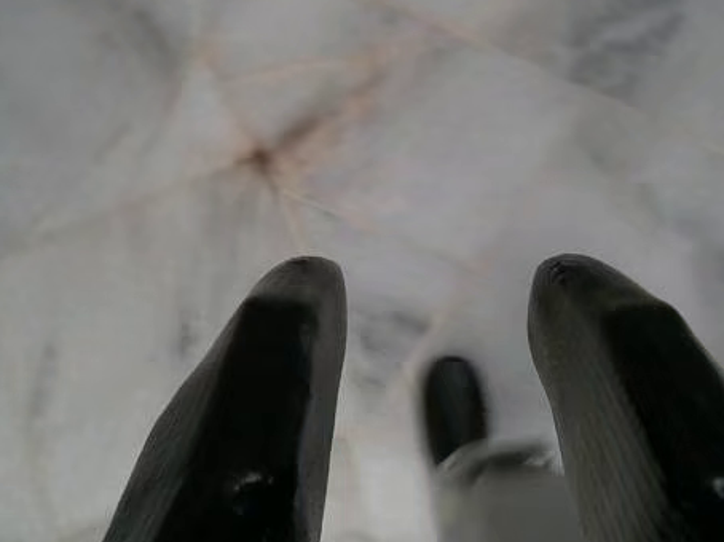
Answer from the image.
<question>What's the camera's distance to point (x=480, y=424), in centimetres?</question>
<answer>64.5 centimetres from the camera.</answer>
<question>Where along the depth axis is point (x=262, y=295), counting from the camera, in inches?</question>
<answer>The depth is 3.1 inches.</answer>
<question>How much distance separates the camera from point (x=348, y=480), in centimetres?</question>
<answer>The camera is 69.2 centimetres from point (x=348, y=480).</answer>
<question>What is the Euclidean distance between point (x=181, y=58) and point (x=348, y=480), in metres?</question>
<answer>My estimate is 0.519 metres.</answer>
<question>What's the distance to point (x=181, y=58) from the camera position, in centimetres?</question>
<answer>Around 76.4 centimetres.</answer>
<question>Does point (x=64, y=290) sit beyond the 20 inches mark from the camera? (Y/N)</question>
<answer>Y</answer>
